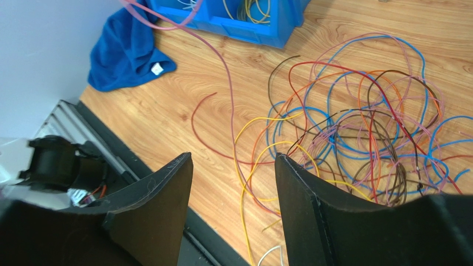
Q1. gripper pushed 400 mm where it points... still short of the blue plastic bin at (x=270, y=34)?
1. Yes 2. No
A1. 2

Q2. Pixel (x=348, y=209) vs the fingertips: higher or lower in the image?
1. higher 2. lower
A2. 2

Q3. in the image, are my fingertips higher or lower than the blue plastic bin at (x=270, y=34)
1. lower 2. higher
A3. 1

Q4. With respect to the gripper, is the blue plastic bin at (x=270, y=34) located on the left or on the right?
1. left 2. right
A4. 2

